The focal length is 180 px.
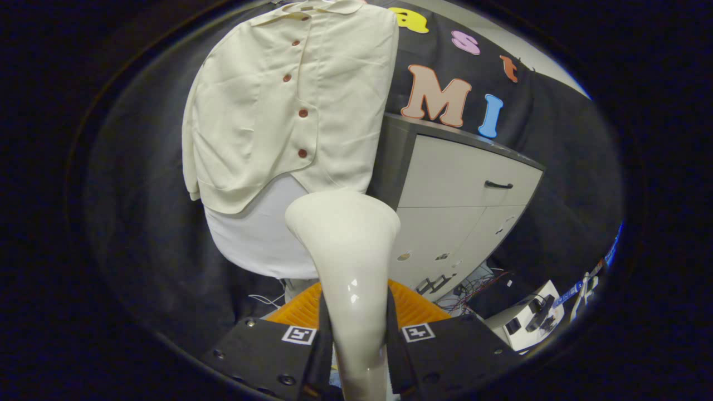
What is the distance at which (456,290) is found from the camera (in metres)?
1.06

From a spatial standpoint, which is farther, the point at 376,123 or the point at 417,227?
the point at 417,227

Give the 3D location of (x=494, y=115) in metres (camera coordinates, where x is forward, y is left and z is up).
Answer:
(0.625, -0.706, 0.551)

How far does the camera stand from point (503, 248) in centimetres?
109.3

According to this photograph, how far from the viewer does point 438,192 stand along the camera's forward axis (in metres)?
0.29

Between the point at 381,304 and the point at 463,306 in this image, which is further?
the point at 463,306

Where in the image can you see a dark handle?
(493, 185)

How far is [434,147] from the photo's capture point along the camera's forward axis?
23.7cm

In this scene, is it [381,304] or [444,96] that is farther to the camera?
[444,96]

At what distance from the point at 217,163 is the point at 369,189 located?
308mm

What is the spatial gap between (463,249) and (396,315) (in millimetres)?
479

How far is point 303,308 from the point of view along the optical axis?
0.09 meters

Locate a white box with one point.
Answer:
[523,321]

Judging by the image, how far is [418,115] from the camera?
2.086 feet

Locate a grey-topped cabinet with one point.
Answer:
[462,206]

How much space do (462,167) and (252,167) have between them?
35.6 cm

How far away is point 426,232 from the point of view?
0.36 m

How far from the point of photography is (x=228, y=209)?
0.27m

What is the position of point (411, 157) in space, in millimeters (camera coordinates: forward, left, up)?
(241, -71, 77)
